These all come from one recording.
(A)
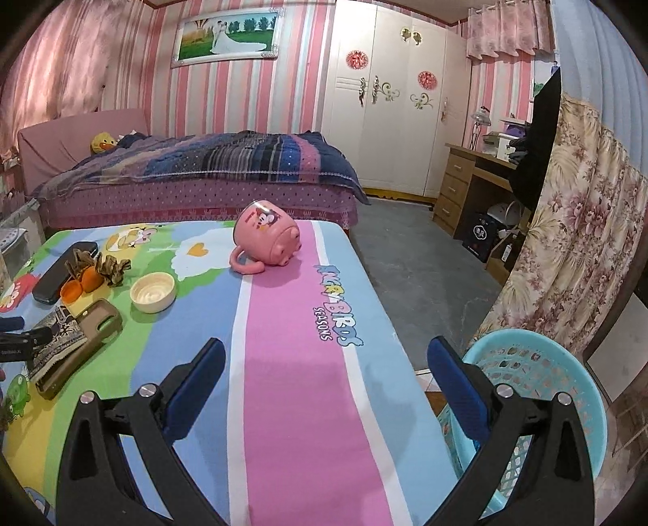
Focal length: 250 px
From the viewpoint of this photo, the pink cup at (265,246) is 30.4 centimetres away.
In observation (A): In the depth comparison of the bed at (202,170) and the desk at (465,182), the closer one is the bed.
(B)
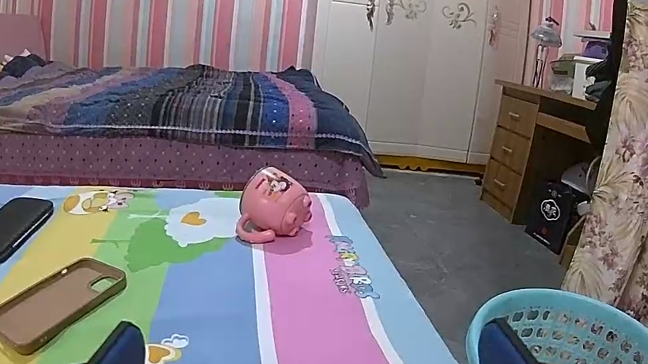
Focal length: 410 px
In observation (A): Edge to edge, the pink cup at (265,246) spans 9.3 centimetres.
